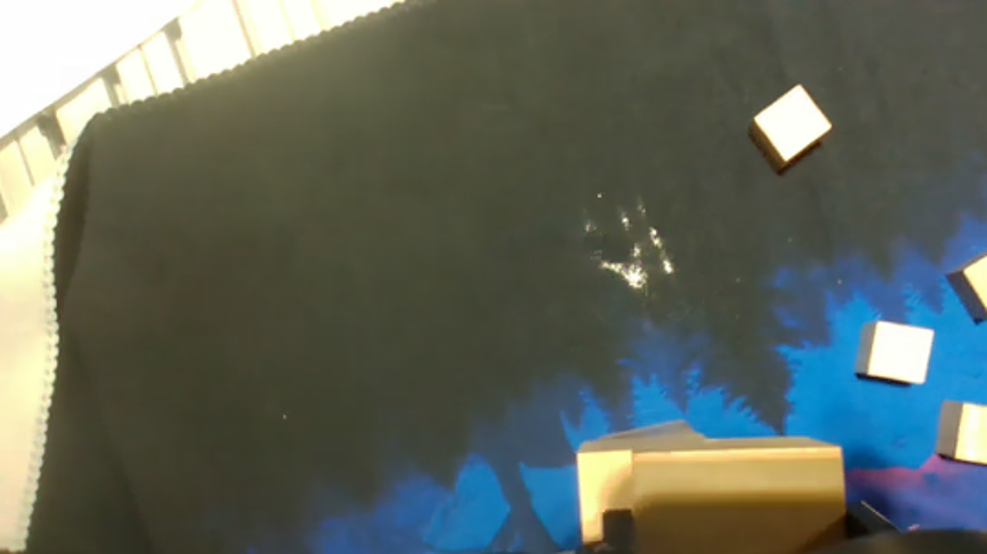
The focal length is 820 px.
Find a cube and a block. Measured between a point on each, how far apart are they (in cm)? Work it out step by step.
Cube: pixel (975, 436), depth: about 44.4 cm
Block: pixel (894, 344), depth: about 44.6 cm
Offset in the image plane: about 6.5 cm
Depth offset = 44.6 - 44.4 = 0.2 cm
Straight-line distance = sqrt(offset in the image plane^2 + depth offset^2) = sqrt(6.5^2 + 0.2^2) = 6.5 cm
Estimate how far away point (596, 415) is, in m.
0.48
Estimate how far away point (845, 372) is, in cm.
47.7
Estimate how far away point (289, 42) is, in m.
0.50
